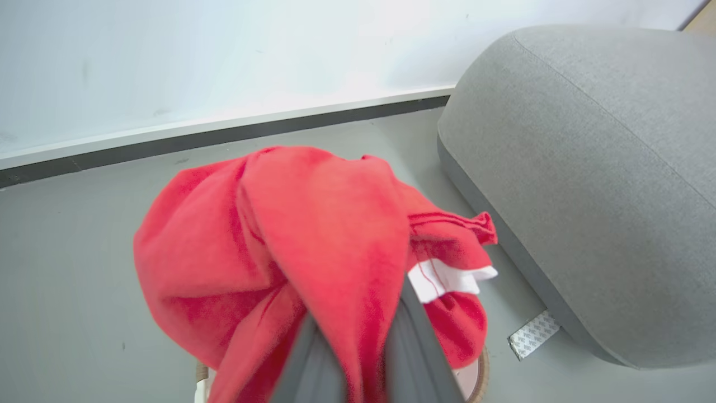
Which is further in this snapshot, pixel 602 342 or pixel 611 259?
pixel 602 342

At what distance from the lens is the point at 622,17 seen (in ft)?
2.704

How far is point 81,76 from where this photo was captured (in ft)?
1.324

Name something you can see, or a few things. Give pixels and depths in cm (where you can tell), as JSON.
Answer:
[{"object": "clothing", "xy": [291, 234]}, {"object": "patterned white strip", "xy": [532, 334], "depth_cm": 49.5}]

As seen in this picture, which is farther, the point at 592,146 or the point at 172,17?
the point at 172,17

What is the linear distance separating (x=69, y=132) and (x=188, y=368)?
0.464m

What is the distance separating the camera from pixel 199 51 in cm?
45.4

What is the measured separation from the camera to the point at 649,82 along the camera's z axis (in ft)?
1.146

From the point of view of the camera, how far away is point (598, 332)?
0.392 metres

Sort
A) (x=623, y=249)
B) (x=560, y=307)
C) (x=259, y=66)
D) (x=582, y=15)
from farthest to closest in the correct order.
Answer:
(x=582, y=15) → (x=259, y=66) → (x=560, y=307) → (x=623, y=249)

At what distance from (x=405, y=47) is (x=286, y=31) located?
0.922ft

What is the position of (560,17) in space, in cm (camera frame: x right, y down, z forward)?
(56.5, -55.2, 72.3)

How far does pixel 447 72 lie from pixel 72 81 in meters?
0.796

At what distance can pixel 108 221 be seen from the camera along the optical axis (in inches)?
18.41

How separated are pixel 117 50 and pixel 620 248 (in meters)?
0.777

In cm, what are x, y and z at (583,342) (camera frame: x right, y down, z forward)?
(37.6, 21.3, 43.9)

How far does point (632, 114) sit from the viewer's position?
0.330m

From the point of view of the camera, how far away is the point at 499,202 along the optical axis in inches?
19.35
